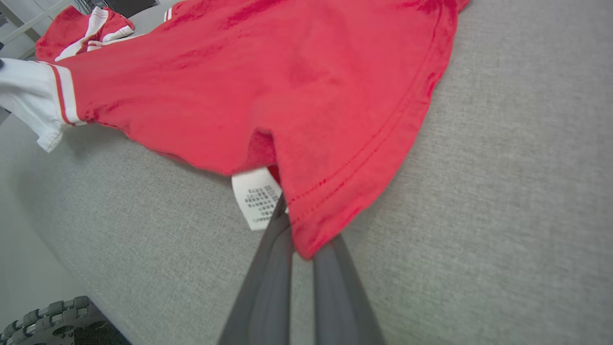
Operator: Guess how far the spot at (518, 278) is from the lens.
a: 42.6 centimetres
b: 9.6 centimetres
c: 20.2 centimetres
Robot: b
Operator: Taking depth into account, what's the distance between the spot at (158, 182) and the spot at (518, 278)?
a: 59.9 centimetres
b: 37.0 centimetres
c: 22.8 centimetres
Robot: c
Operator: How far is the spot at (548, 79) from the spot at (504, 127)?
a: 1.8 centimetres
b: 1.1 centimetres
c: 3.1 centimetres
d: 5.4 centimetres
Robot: d
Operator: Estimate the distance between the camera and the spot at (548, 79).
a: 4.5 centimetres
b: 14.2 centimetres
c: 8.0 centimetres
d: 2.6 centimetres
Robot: b
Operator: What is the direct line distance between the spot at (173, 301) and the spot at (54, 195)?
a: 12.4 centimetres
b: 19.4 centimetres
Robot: b
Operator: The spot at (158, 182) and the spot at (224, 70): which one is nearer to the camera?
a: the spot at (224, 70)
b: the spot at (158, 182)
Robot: b
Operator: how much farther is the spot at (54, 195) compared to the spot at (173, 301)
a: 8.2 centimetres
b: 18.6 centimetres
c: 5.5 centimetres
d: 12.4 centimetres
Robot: a
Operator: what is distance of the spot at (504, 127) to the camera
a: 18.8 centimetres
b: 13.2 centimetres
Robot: b
